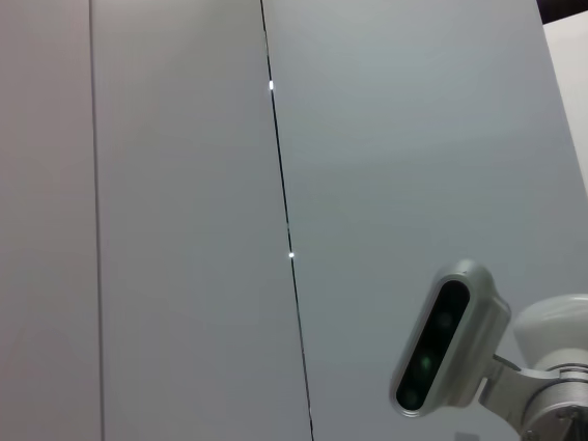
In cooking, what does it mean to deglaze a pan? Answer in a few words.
Loosening browned bits with liquid

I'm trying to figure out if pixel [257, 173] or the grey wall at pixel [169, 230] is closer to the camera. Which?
grey wall at pixel [169, 230]

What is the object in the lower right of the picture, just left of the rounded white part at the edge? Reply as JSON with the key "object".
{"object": "pale rounded device with a dark glossy oval front"}

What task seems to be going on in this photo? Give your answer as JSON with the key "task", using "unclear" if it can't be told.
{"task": "unclear"}

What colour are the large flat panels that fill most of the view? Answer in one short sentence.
The large flat panels are light grey.

